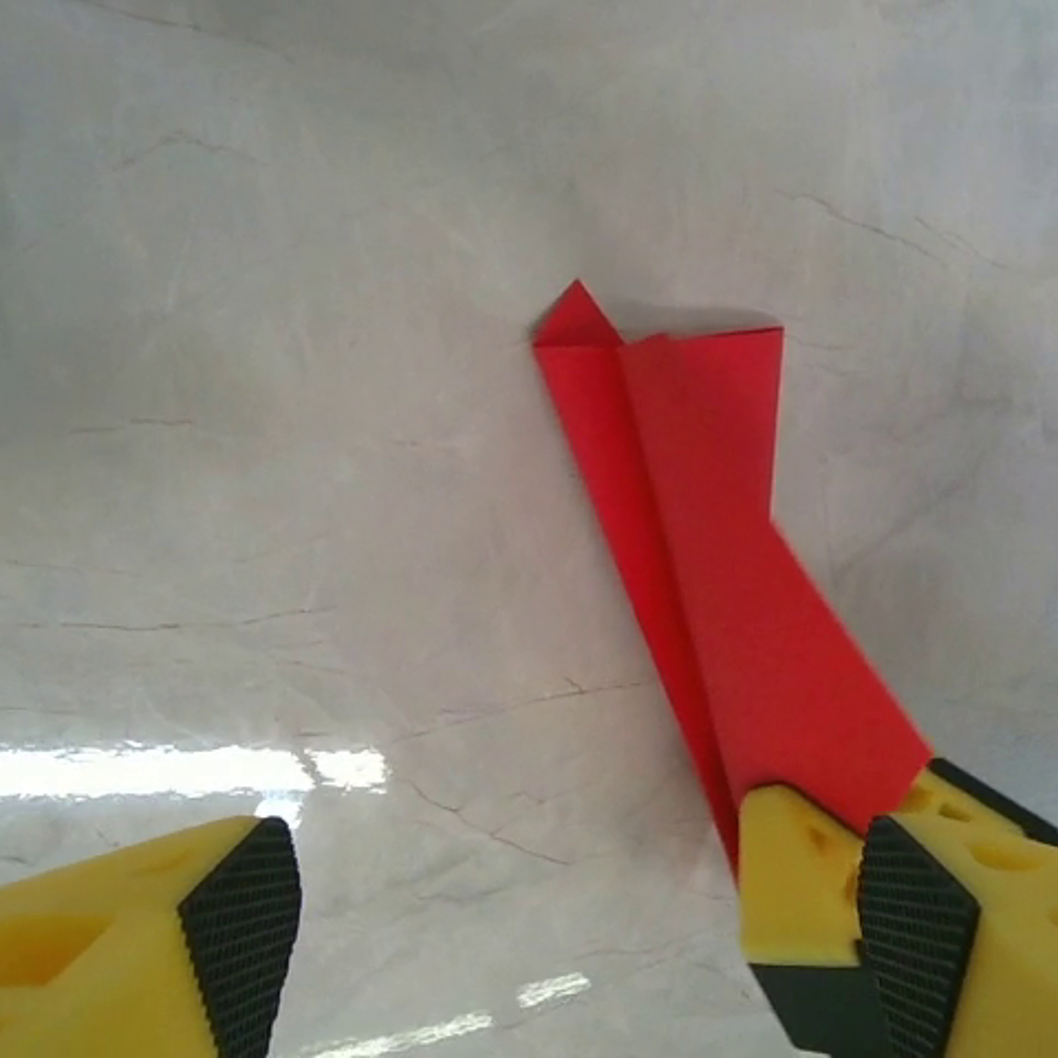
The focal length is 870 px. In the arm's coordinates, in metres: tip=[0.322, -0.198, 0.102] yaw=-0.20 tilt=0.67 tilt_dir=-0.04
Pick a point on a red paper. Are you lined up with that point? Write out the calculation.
Red paper: at (774, 693)
Spot straight below the gripper: (284, 602)
Error right in the picture ≈ 0.087 m
Error up in the picture ≈ -0.032 m
Picture right, in the arm's axes = (cos(yaw), sin(yaw)) = (cos(-0.20), sin(-0.20)) = (0.980, -0.199)
Picture up, in the arm's axes = (-sin(yaw), cos(yaw)) = (0.199, 0.980)
Move = error right × picture right + error up × picture up = 0.087 × (0.980, -0.199) + (-0.032) × (0.199, 0.980) = (0.079, -0.049) m
New position = tip + move = (0.322, -0.198) + (0.079, -0.049) = (0.401, -0.247) m
Length of the move = √(0.079² + (-0.049)²) = 0.093 m
Lined up (within 0.02 m)? 0.093 ≥ 0.02, so no
